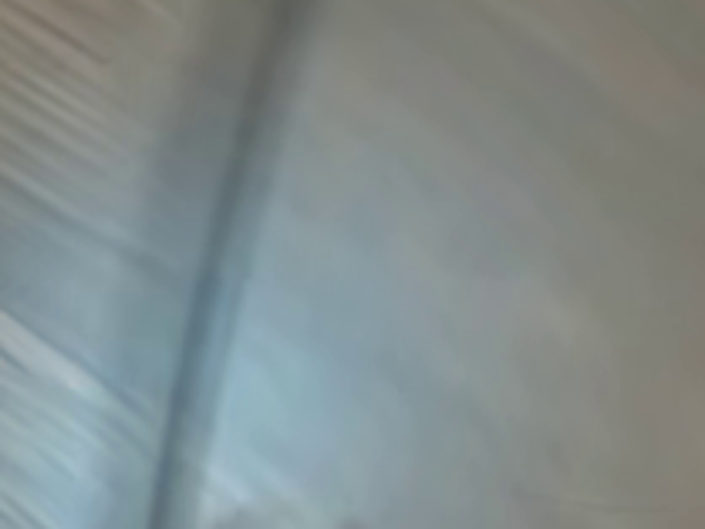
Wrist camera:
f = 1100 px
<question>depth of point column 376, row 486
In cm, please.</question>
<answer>42.1cm</answer>
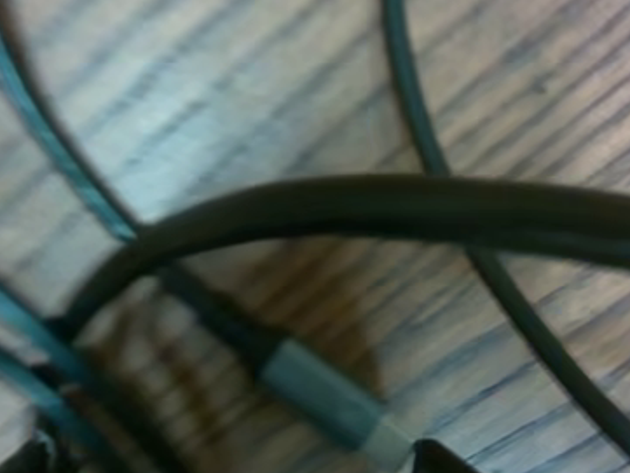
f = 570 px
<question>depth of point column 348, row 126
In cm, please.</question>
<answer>10.9cm</answer>
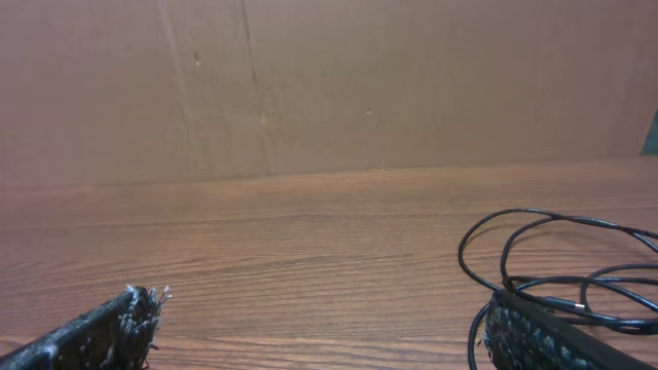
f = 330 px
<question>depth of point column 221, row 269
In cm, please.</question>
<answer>40.6cm</answer>
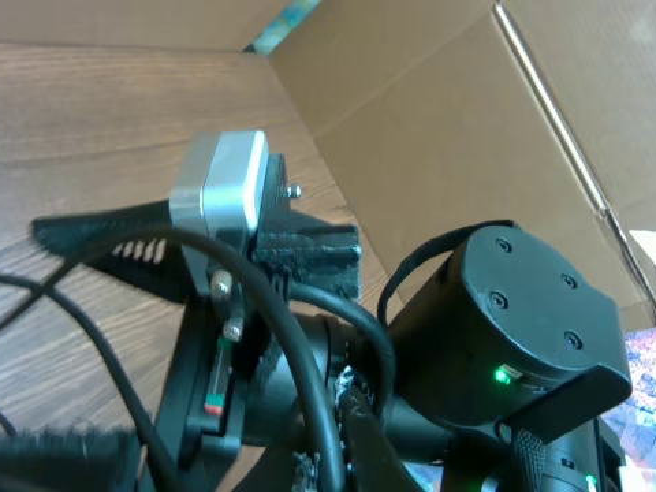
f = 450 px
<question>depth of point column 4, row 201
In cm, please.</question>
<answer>50.6cm</answer>
